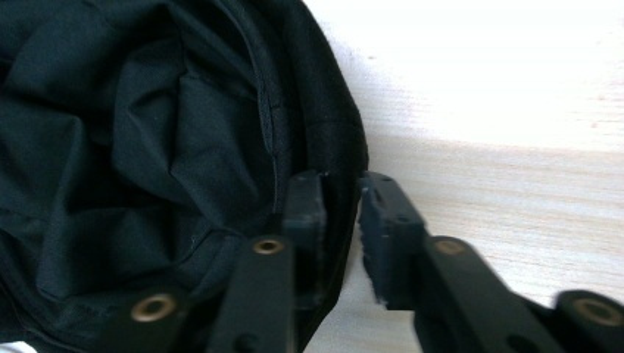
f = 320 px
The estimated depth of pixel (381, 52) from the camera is 0.16 m.
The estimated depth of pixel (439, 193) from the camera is 0.15 m.
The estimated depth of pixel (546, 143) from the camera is 0.14 m.
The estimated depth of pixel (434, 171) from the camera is 0.15 m.
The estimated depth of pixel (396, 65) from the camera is 0.16 m.
